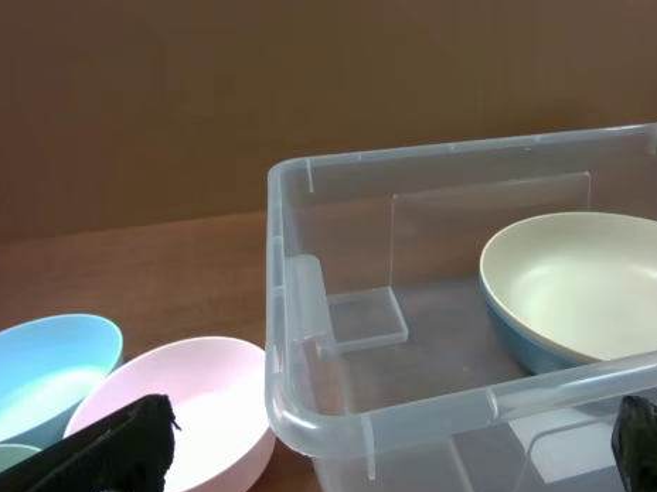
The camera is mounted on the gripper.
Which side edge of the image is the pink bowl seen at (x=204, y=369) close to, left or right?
Left

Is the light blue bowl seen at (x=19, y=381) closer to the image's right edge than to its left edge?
No

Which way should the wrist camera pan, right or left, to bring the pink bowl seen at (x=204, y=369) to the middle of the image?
Left

